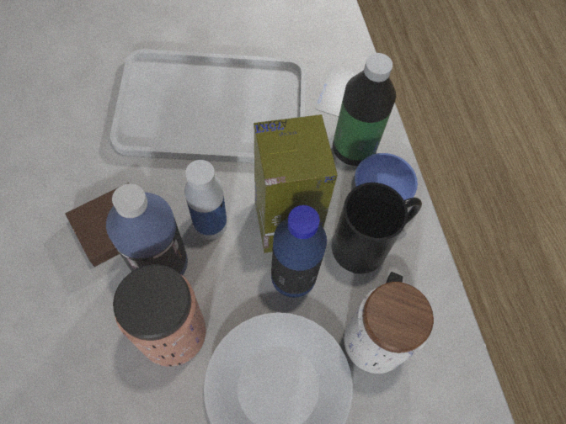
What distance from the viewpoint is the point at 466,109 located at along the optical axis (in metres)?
1.71

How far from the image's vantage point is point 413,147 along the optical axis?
5.387 feet

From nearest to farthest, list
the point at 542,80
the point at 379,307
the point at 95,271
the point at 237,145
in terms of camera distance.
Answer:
the point at 379,307, the point at 95,271, the point at 237,145, the point at 542,80

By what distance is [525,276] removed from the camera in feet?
4.84

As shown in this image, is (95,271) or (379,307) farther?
(95,271)

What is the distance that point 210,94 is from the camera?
77.7 cm

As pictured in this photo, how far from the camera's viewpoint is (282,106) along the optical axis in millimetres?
773

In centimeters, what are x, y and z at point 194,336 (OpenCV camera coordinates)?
(-9.1, 12.9, 56.3)

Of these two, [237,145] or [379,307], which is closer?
[379,307]

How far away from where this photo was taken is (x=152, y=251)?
21.76 inches

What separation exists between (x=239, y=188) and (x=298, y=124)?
195 mm

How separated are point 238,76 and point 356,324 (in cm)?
42.1

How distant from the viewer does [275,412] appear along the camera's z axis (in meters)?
0.60

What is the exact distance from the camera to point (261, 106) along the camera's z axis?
77.2 cm

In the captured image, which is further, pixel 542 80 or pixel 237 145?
pixel 542 80

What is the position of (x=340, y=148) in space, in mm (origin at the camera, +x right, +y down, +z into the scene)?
(77, -85, 720)

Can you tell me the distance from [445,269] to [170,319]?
35.9 centimetres

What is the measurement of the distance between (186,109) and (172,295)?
341mm

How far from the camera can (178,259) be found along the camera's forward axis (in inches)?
24.41

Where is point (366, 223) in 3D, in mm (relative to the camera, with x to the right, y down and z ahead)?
(108, 15, 695)

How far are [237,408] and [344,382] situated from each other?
0.12m

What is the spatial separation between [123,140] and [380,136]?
0.34 metres

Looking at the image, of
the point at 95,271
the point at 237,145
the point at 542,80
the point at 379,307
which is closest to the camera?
the point at 379,307
